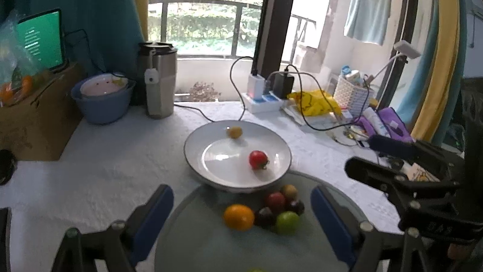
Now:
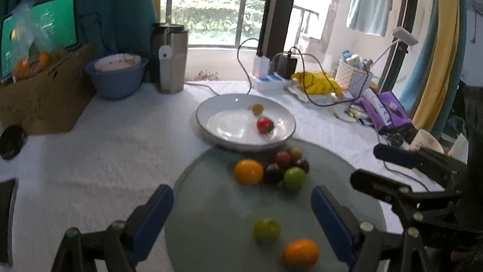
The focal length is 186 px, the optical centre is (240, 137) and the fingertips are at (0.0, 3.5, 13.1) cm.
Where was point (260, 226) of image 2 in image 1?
out of view
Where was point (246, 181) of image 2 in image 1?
[236, 227]
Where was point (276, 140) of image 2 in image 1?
[269, 180]
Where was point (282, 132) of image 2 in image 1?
[277, 169]
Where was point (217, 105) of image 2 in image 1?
[206, 136]
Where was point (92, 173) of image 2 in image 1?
[81, 211]
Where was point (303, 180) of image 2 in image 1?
[297, 223]
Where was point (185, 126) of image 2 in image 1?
[173, 160]
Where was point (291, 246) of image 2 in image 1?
out of view
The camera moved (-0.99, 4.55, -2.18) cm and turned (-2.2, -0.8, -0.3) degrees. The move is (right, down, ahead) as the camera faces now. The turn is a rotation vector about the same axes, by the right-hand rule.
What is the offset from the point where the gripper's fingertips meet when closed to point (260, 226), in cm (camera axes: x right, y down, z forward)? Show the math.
Match in image 1: out of view, so can't triangulate
Depth ≈ 17.5 cm
Right of the camera ≈ 2.1 cm
Down from the camera ≈ 9.1 cm
Offset = (right, down, depth) − fingertips = (2.1, 9.1, 17.5) − (0.0, 3.5, 13.1) = (2.1, 5.6, 4.4) cm
Between the fingers? no
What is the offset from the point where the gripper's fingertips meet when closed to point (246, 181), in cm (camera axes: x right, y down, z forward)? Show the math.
Match in image 1: (236, 227)
Lens distortion: too large to triangulate
Depth ≈ 23.1 cm
Right of the camera = (x − centre x) × depth / focal length = (246 − 240) × 23.1 / 186 = 0.7 cm
Down from the camera = (y − centre y) × depth / focal length = (181 − 137) × 23.1 / 186 = 5.5 cm
Offset = (right, down, depth) − fingertips = (0.7, 5.5, 23.1) − (0.0, 3.5, 13.1) = (0.7, 2.0, 10.0) cm
Between the fingers? no
